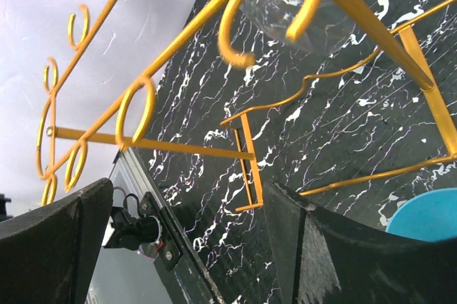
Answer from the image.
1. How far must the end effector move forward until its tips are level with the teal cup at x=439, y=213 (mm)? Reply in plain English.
12 mm in the pointing direction.
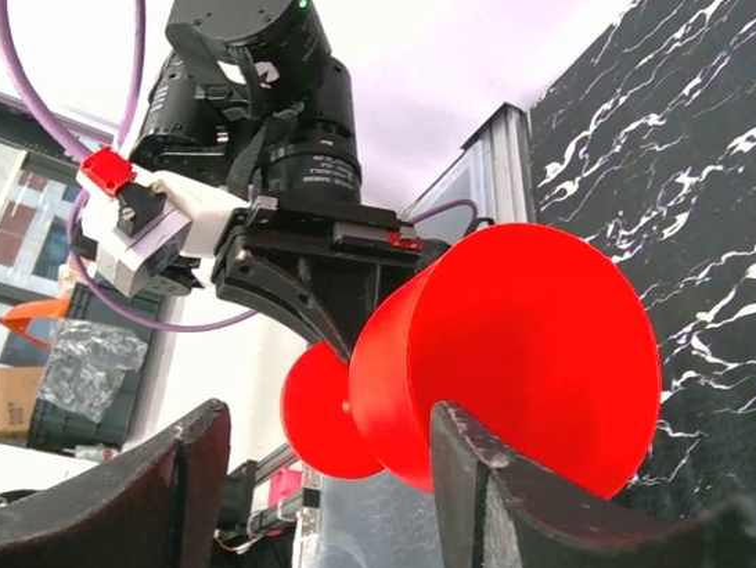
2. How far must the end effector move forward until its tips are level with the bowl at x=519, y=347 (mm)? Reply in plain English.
30 mm in the pointing direction.
